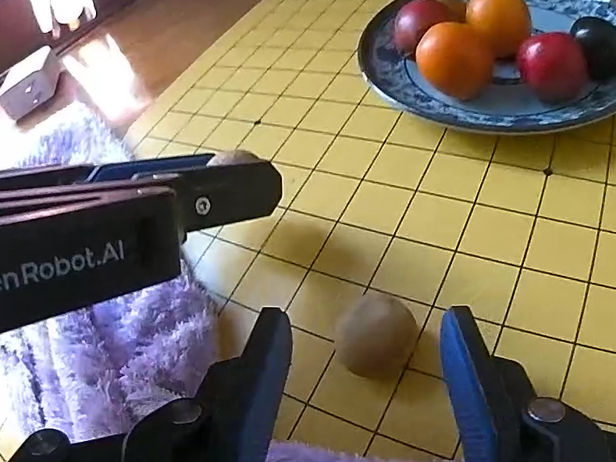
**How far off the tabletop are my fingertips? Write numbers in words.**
Two centimetres

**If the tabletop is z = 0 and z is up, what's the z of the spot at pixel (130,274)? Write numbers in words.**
Eight centimetres

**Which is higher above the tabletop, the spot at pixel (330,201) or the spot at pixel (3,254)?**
The spot at pixel (3,254)

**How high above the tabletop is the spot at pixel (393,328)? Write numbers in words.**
Two centimetres

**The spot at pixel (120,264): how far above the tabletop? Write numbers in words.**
Eight centimetres

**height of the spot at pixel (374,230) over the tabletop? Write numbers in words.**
Zero centimetres

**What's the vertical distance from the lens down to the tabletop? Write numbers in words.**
Fourteen centimetres

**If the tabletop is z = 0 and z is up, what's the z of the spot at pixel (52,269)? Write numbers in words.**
Nine centimetres

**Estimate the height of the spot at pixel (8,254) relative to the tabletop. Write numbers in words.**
Ten centimetres

